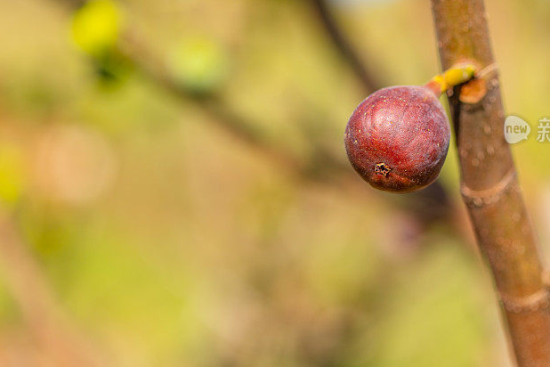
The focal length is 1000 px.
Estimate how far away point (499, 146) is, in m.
0.308
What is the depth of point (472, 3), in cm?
29.3
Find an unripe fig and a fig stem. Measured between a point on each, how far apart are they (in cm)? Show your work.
Unripe fig: at (398, 138), depth ≈ 31.2 cm
Fig stem: at (451, 78), depth ≈ 29.3 cm
Difference in the image plane ≈ 2.3 cm
Depth difference = 31.2 − 29.3 = 1.9 cm
Total distance = √(difference in the image plane² + depth difference²) = √(2.3² + 1.9²) = 3.0 cm
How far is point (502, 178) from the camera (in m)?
0.311
